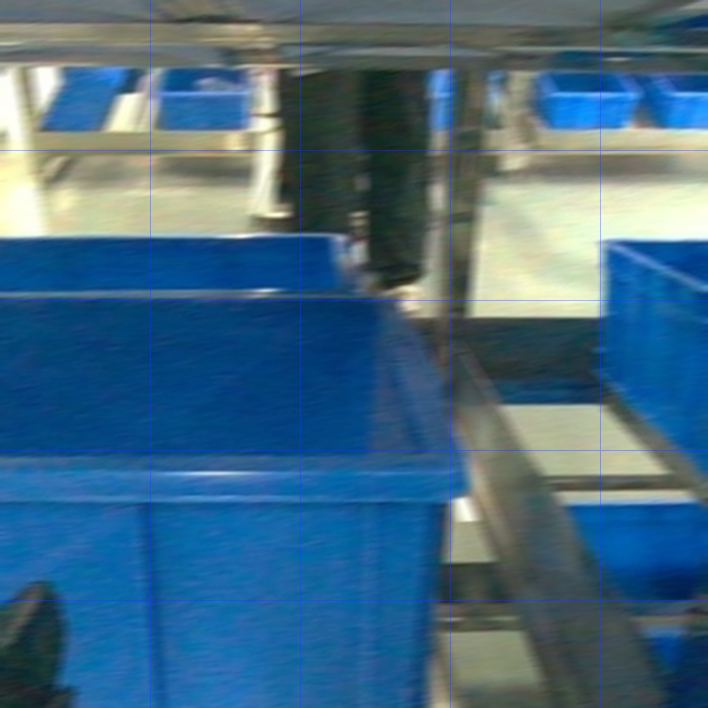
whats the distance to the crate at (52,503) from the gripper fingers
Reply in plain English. I estimate 29.1 centimeters.
